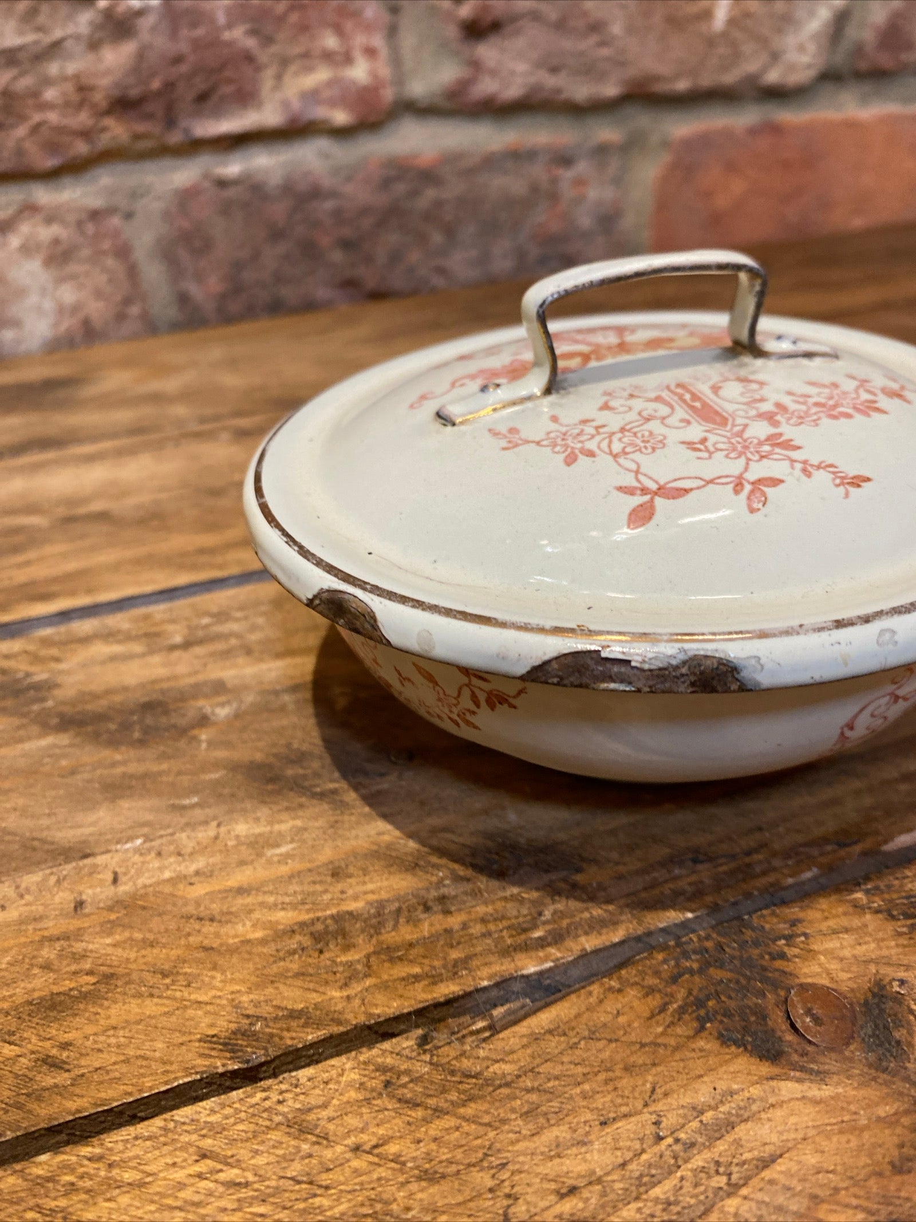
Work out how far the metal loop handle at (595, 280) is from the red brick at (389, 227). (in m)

0.335 metres.

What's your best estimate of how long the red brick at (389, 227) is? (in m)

0.201 metres.

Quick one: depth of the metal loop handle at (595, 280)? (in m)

0.325 metres.

